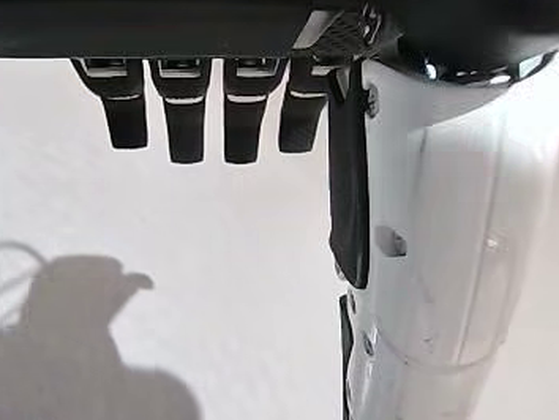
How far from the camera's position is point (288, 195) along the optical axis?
62.4cm

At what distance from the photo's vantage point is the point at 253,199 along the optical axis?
0.601 meters

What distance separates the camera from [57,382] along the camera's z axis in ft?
1.434

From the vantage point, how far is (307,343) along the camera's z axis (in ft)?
1.801

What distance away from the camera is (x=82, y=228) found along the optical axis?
505mm

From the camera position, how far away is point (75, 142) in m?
0.543

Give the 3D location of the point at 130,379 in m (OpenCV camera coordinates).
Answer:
(-0.137, 0.155, 0.462)

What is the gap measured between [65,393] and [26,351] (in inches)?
2.03

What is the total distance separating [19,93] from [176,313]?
0.985 feet

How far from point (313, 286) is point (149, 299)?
184mm

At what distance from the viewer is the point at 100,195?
529 mm

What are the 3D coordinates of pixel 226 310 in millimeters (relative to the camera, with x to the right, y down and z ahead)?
(-56, 103, 529)

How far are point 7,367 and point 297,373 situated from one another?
0.901 feet

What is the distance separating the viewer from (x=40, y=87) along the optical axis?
55.5 centimetres

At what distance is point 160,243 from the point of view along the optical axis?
532mm

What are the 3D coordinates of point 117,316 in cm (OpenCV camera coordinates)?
(-15.6, 10.2, 48.2)
